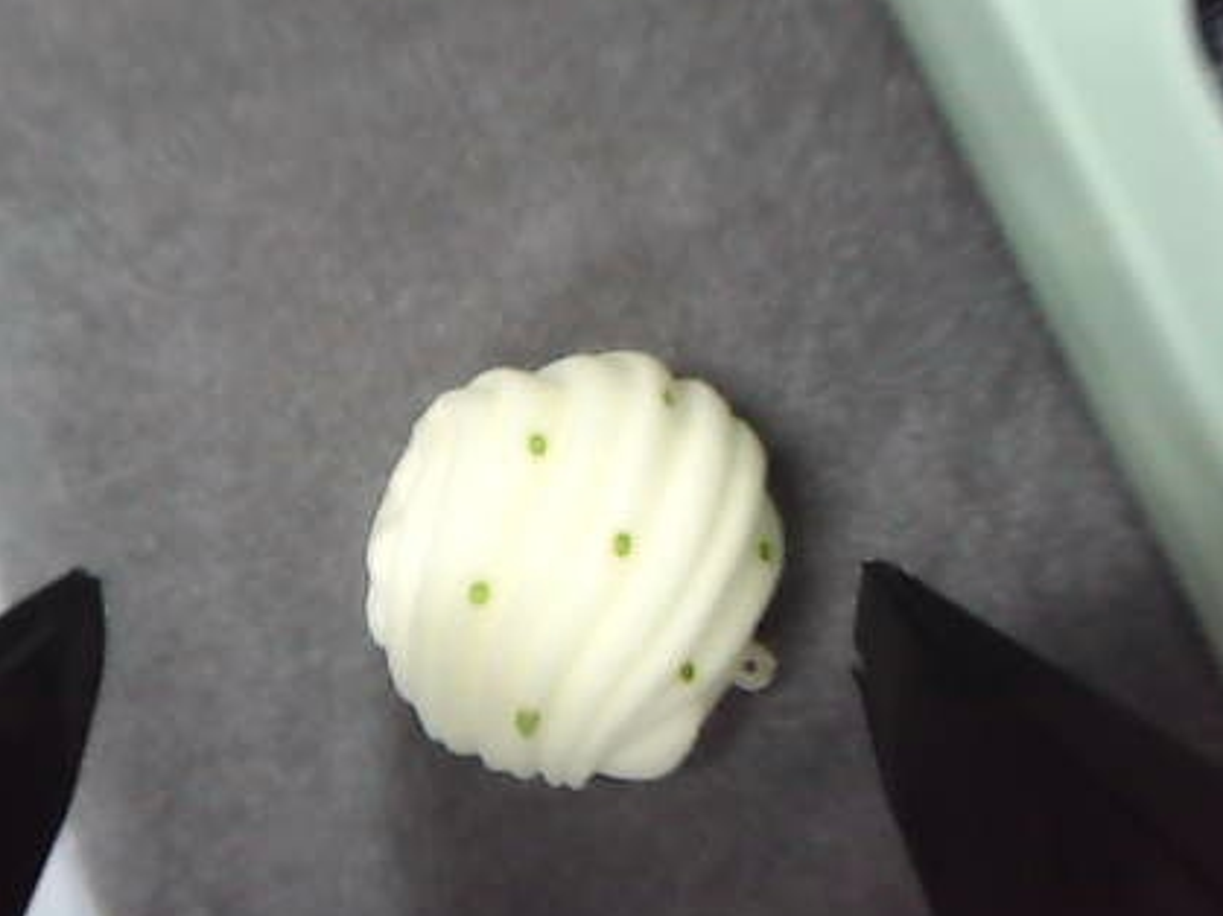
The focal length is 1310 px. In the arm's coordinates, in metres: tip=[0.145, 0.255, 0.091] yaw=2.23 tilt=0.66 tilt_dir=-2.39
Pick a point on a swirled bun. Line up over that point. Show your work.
Swirled bun: pixel (579, 567)
Going straight down, the gripper lands at: (504, 626)
Gap right in the image ~ 0.009 m
Gap up in the image ~ 0.007 m
Image right, in the arm's axes = (cos(yaw), sin(yaw)) = (cos(2.23), sin(2.23)) = (-0.612, 0.790)
Image up, in the arm's axes = (-sin(yaw), cos(yaw)) = (-0.790, -0.612)
Move = gap right * image right + gap up * image up = 0.009 * (-0.612, 0.790) + 0.007 * (-0.790, -0.612) = (-0.011, 0.003) m
Target = tip + move = (0.145, 0.255) + (-0.011, 0.003) = (0.134, 0.258) m
Length of the move = sqrt((-0.011)**2 + 0.003**2) = 0.011 m
Already lined up (within 0.02 m)? 0.011 < 0.02, so yes
